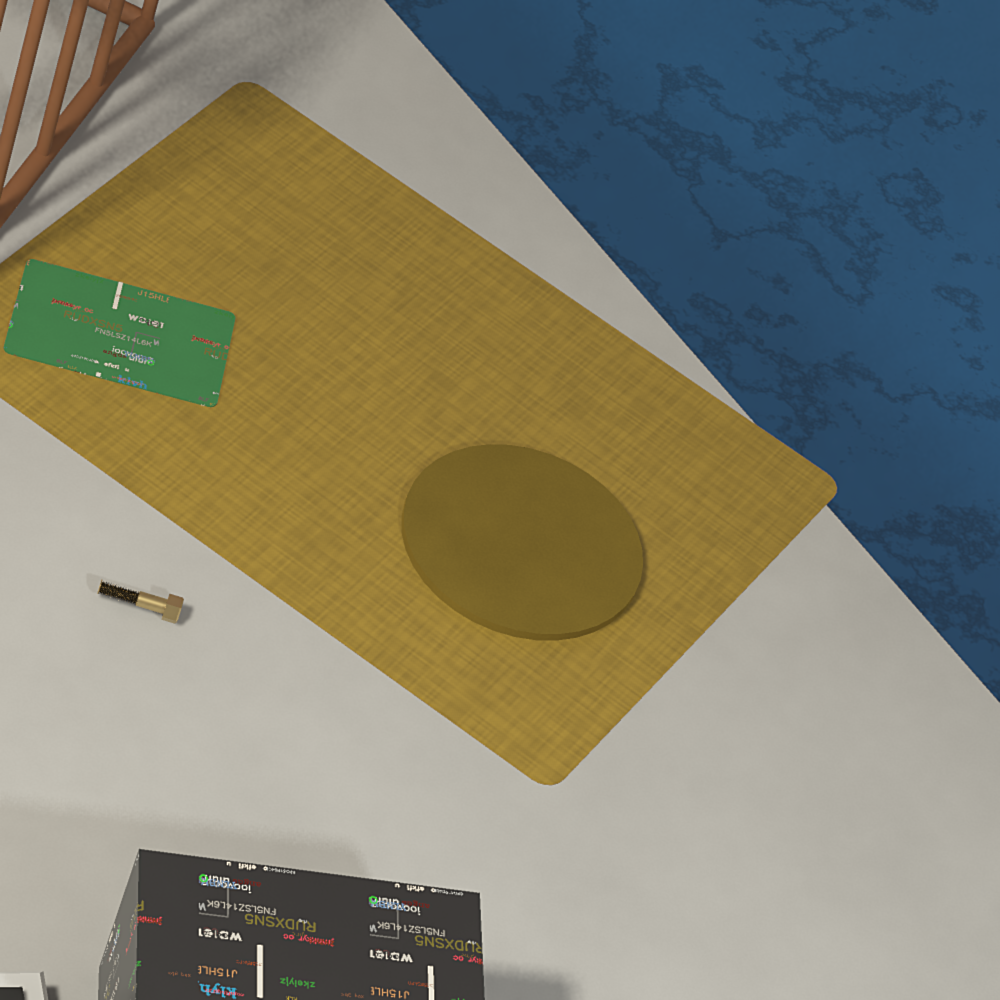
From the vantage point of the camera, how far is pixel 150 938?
1.362m

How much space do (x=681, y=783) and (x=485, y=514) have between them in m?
0.138

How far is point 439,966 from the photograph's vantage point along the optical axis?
1386 mm

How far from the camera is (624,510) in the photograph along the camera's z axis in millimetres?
1643

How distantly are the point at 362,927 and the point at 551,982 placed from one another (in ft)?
0.392

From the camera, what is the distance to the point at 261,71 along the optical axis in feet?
5.787

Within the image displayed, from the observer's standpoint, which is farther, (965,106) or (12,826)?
(965,106)

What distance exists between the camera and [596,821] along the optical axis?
153.9cm

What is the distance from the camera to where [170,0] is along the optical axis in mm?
1779

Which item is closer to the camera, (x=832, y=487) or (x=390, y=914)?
(x=390, y=914)

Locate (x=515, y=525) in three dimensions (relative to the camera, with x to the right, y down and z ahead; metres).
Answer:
(0.006, 0.010, 1.622)

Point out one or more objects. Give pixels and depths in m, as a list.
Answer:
- coaster (522,542): 1.617 m
- bolt (146,600): 1.543 m

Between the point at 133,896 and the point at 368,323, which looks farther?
the point at 368,323

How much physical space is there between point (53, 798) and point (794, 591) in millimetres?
329

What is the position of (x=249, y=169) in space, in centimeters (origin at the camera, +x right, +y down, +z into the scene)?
(-10.4, -13.7, 172.2)

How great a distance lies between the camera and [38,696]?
150.8 centimetres

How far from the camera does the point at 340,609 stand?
5.165 ft

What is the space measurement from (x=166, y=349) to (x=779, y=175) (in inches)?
55.68
